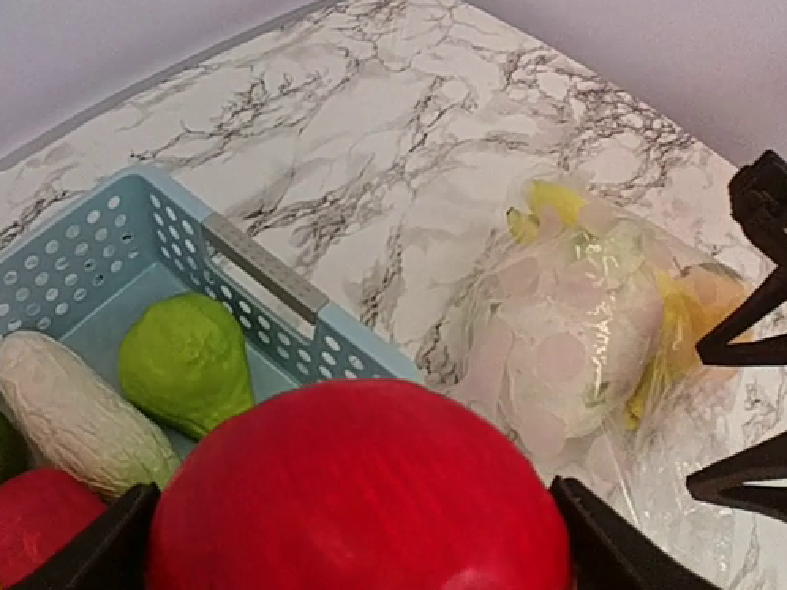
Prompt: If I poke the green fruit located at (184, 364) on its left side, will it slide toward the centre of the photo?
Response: Yes

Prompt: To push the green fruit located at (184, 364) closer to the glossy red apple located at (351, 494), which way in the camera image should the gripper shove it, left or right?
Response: Right

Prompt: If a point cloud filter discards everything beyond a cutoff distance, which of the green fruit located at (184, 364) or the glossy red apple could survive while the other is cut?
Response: The glossy red apple

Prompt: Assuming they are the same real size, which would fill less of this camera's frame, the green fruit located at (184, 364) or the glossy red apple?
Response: The green fruit

